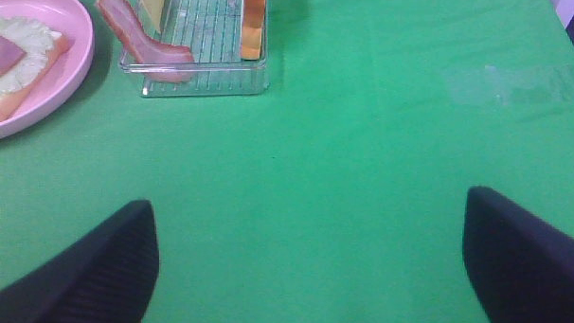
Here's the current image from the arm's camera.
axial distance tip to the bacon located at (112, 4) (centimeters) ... 31
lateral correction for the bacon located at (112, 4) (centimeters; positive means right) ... -16
